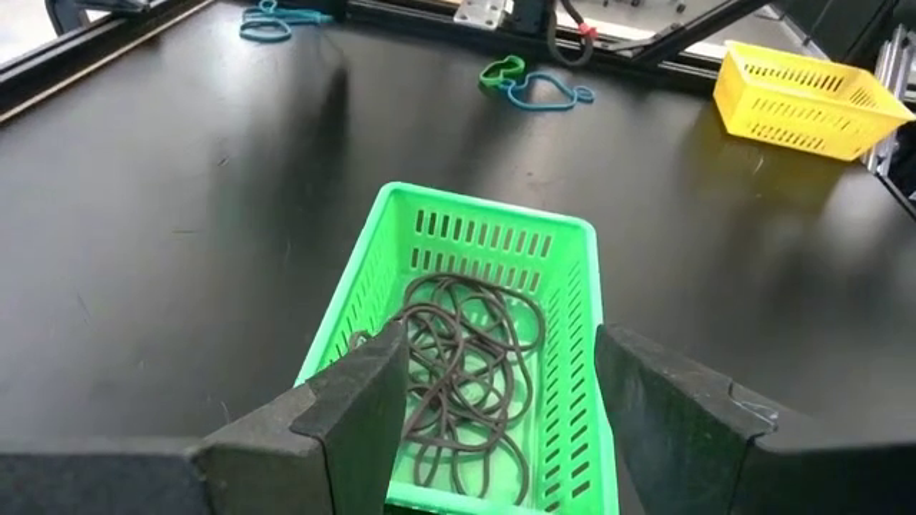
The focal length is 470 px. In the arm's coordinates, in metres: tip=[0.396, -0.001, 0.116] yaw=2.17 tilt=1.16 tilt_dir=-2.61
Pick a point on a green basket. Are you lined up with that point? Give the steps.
Green basket: at (487, 228)
Where the gripper would land if lowered vertically: (444, 511)
Gap right in the image ≈ 0.014 m
Gap up in the image ≈ 0.127 m
Image right, in the arm's axes = (cos(yaw), sin(yaw)) = (cos(2.17), sin(2.17)) = (-0.564, 0.826)
Image up, in the arm's axes = (-sin(yaw), cos(yaw)) = (-0.826, -0.564)
Move = gap right × image right + gap up × image up = 0.014 × (-0.564, 0.826) + 0.127 × (-0.826, -0.564) = (-0.113, -0.060) m
New position = tip + move = (0.396, -0.001) + (-0.113, -0.060) = (0.283, -0.061) m
Distance to move = √((-0.113)² + (-0.060)²) = 0.128 m
Lined up (within 0.02 m)? 0.128 ≥ 0.02, so no
